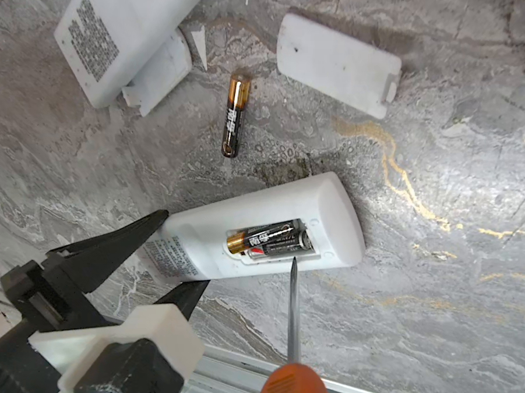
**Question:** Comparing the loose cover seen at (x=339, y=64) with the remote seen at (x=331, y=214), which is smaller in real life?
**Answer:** loose cover

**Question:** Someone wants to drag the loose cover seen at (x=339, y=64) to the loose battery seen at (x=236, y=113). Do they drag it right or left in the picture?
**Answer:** left

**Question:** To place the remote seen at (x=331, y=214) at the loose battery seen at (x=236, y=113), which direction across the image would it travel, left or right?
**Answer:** left

